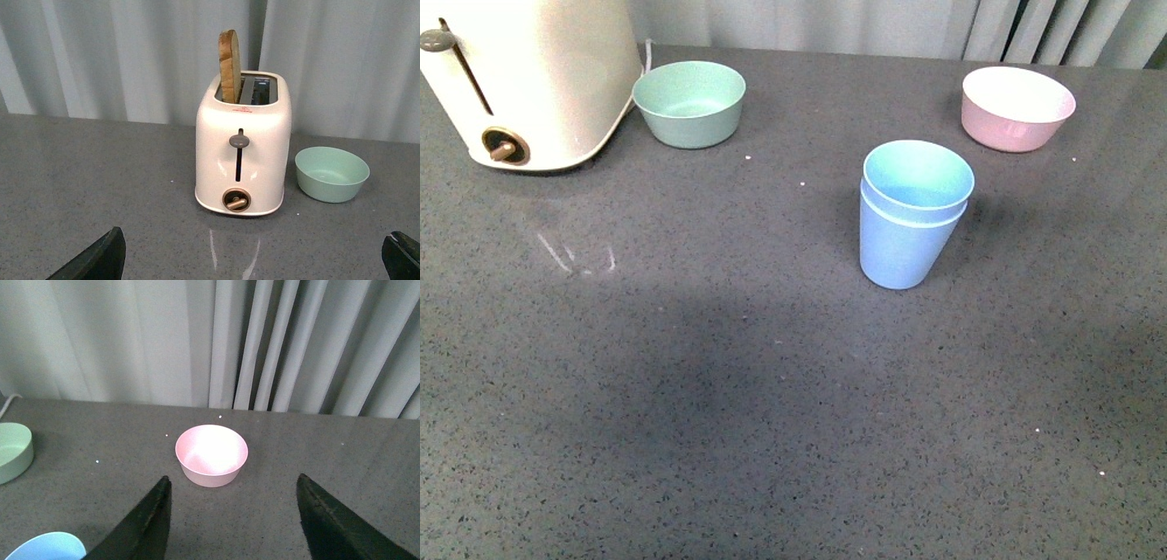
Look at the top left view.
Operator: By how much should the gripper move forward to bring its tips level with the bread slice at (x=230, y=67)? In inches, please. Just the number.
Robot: 14.9
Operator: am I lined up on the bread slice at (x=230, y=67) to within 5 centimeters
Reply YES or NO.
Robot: YES
